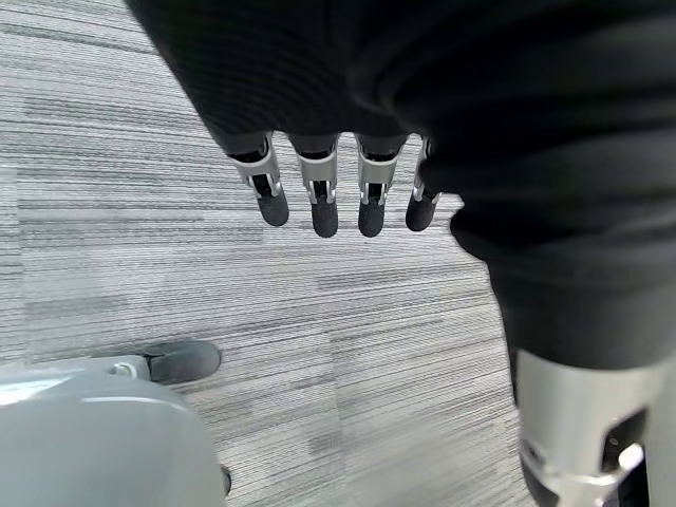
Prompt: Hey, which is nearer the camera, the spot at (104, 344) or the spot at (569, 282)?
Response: Going with the spot at (569, 282).

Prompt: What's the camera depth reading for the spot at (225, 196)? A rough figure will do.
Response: Approximately 543 millimeters.

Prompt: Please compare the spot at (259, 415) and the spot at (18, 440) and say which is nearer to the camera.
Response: The spot at (18, 440) is closer.

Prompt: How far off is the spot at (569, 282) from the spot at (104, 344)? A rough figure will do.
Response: Just about 582 millimeters.

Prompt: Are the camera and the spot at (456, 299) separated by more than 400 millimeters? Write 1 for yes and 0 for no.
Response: 1

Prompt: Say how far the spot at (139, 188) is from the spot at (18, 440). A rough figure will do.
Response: approx 427 millimeters

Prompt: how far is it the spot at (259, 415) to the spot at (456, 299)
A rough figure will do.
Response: About 461 millimeters.

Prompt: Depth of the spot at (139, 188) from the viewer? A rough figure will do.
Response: The spot at (139, 188) sits about 505 millimeters away.

